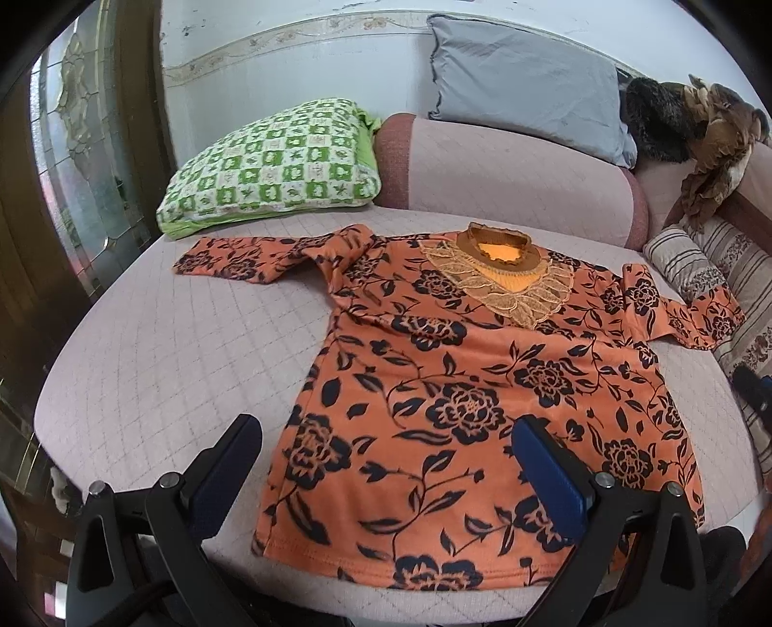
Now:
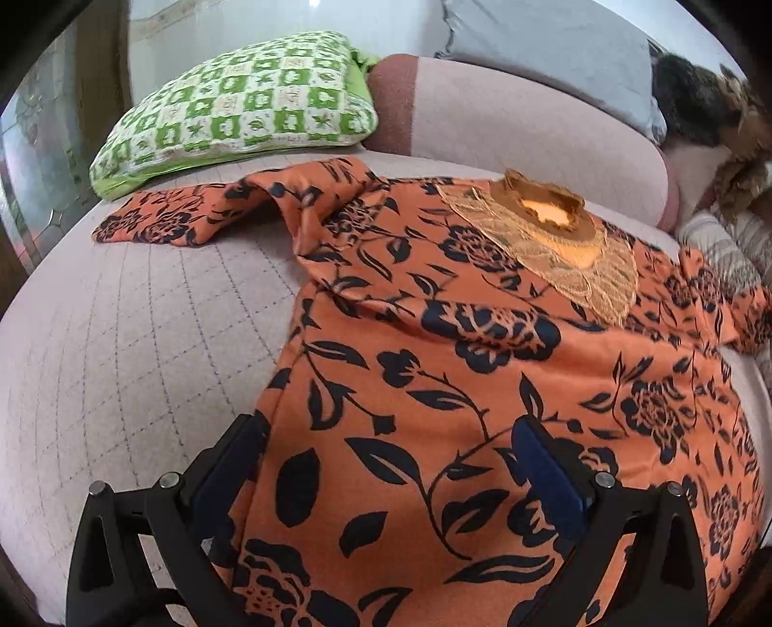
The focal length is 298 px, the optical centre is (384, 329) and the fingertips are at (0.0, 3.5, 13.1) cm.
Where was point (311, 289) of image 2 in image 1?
[338, 311]
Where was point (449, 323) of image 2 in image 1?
[404, 326]
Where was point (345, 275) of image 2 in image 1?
[355, 303]
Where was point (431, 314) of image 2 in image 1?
[396, 322]
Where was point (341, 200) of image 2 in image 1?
[354, 259]
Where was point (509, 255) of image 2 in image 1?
[458, 287]
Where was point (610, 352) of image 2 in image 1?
[505, 341]
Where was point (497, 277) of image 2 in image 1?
[445, 301]
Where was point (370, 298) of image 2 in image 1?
[367, 315]
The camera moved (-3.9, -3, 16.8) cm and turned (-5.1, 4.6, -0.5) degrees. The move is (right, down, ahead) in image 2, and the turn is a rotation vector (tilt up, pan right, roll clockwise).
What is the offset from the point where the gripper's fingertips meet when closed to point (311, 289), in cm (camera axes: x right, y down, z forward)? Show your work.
Match in image 1: (338, 311)
Lens distortion: small
Corrected for the turn = (338, 311) rotated by (5.1, -4.6, 0.5) degrees = (313, 283)
Disparity in y = 283 - 289 = -6 px, too small to triangulate
Depth ≈ 18.6 cm
Right of the camera ≈ -4.7 cm
Down from the camera ≈ -2.6 cm
From the fingertips = (right, down, depth) - fingertips = (-4.7, -2.6, 18.6) - (0.0, 3.5, 13.1) = (-4.7, -6.1, 5.5) cm
Between the fingers? no
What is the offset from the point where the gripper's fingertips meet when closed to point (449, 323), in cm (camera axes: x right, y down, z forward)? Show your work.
Match in image 1: (404, 326)
Lens distortion: small
Corrected for the turn = (404, 326) rotated by (5.1, -4.6, 0.5) degrees = (380, 299)
Disparity in x = 380 - 449 = -69 px
Pixels from centre = 380 - 384 = -4 px
Depth = (focal length × move right - pixels from centre × move ahead) / disparity = (298 × (-3.9) - (-4) × 16.8) / (-69) = (-1162.2 - (-67.2)) / (-69) = -1095 / (-69) = 15.9 cm
Right of the camera = (x - centre x) × depth / focal length = (449 - 384) × 15.9 / 298 = 3.5 cm
Down from the camera = (y - centre y) × depth / focal length = (323 - 329) × 15.9 / 298 = -0.3 cm
From the fingertips = (right, down, depth) - fingertips = (3.5, -0.3, 15.9) - (0.0, 3.5, 13.1) = (3.5, -3.8, 2.8) cm
Between the fingers? no
